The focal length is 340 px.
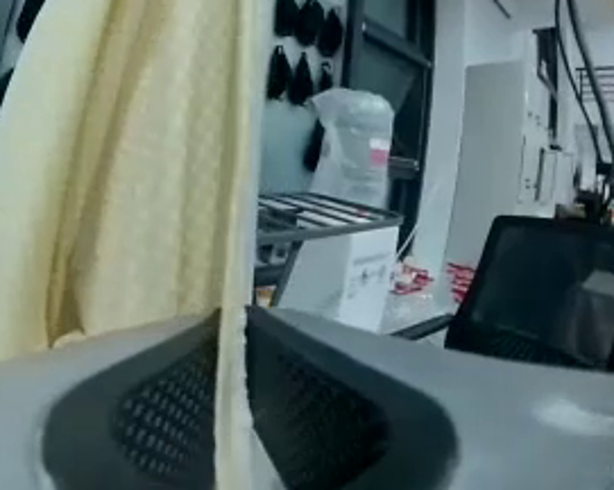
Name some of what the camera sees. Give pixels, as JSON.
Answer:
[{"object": "cloth", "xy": [139, 89]}]

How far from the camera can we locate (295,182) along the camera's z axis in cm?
182.0

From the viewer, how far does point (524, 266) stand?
3.297 feet

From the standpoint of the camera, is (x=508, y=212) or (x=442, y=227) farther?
(x=442, y=227)

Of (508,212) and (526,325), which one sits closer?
(526,325)

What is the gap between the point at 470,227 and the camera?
236.6 centimetres

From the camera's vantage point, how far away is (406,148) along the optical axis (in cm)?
251.7

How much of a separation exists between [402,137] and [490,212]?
829 mm

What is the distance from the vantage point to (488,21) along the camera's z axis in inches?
95.89

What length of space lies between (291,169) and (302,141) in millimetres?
161

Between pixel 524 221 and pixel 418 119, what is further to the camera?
pixel 418 119

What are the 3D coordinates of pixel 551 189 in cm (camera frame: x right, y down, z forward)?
(216.5, -35.8, 279.9)

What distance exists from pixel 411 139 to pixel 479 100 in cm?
56.1

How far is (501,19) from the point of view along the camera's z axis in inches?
106.16

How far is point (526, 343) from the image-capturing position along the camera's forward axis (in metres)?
0.976

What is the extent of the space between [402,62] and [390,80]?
179mm

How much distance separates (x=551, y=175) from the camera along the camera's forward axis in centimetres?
273.0

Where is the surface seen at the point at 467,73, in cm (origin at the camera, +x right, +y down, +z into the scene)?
(120.9, -114.5, 219.8)
